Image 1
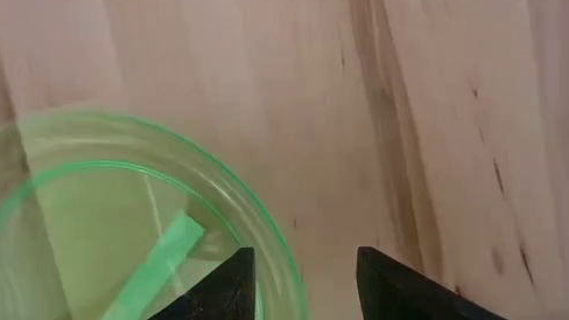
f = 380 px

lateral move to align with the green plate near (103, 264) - 2.9 inches left
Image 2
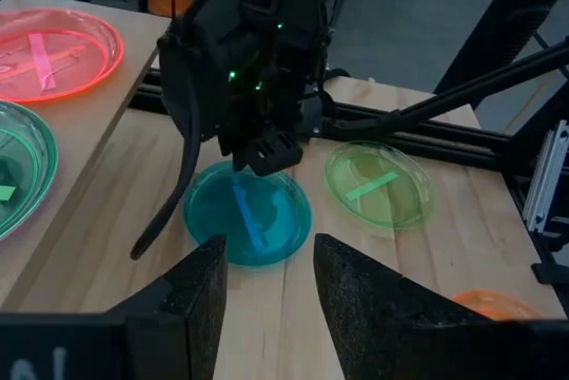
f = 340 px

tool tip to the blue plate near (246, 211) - 12.5 inches
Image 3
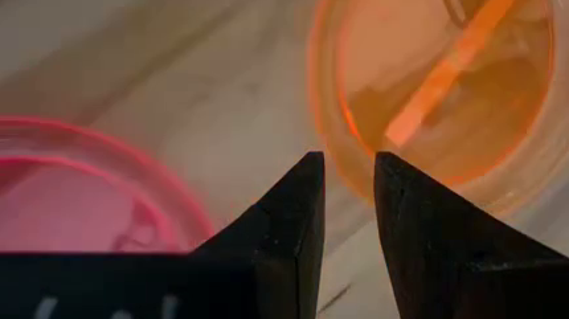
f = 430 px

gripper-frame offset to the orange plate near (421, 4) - 1.4 inches right, 1.2 inches up, 3.9 inches forward
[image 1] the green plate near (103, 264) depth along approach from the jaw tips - 1.0 inches
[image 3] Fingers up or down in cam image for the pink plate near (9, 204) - down
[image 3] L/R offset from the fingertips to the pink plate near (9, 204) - 4.7 inches left
